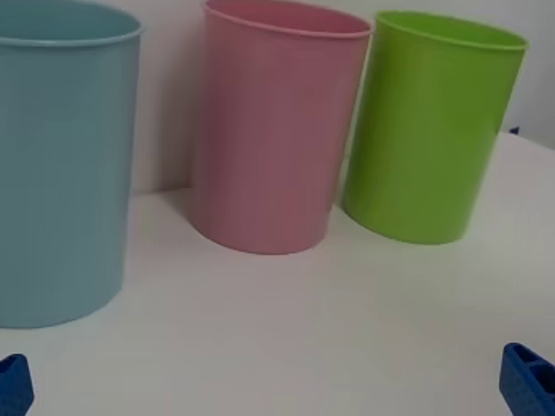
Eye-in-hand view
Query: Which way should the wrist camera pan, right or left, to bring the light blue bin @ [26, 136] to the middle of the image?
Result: Left.
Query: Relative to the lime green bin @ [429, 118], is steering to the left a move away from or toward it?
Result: Away from.
